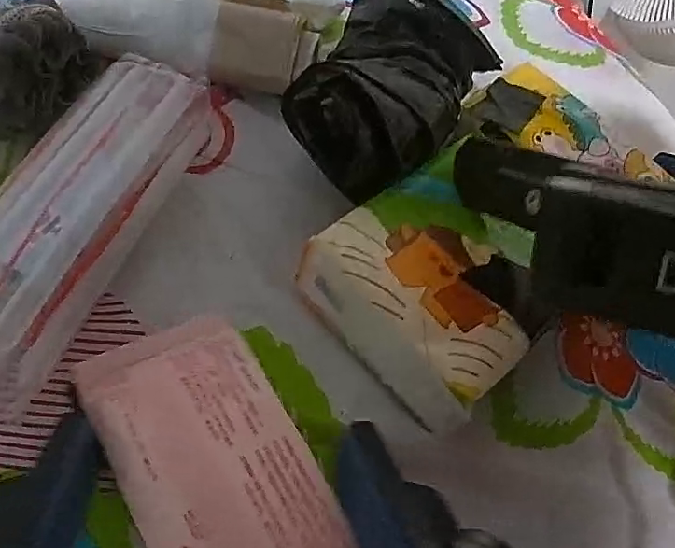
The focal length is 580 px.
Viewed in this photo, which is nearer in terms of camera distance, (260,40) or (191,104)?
(191,104)

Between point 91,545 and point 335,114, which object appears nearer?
point 91,545

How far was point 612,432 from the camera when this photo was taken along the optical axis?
0.14 meters

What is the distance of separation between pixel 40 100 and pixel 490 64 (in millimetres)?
149

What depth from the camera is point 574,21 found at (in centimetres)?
27.9

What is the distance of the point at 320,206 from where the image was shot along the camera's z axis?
6.52 inches

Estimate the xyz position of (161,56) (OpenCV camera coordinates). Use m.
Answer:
(-0.057, -0.074, 0.178)

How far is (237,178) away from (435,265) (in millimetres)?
68

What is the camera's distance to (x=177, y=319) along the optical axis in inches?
5.39

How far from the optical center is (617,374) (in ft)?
0.51

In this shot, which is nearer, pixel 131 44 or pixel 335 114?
pixel 335 114

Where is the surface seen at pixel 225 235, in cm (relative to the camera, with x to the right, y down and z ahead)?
(-3.0, -1.0, 15.4)

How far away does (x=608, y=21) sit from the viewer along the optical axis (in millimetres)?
621

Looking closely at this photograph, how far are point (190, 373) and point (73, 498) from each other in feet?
0.13

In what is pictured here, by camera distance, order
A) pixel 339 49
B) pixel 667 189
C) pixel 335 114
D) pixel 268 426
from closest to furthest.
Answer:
pixel 667 189, pixel 268 426, pixel 335 114, pixel 339 49

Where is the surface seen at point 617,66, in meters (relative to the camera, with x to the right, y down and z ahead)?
(0.151, -0.105, 0.262)

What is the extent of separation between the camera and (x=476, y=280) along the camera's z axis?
0.13 m

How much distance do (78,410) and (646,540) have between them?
0.15 m

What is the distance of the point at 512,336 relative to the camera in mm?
125

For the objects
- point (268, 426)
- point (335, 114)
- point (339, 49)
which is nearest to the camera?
point (268, 426)

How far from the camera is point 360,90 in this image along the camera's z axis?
0.14 m

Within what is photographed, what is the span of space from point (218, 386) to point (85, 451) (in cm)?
3.2

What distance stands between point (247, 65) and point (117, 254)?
81 mm
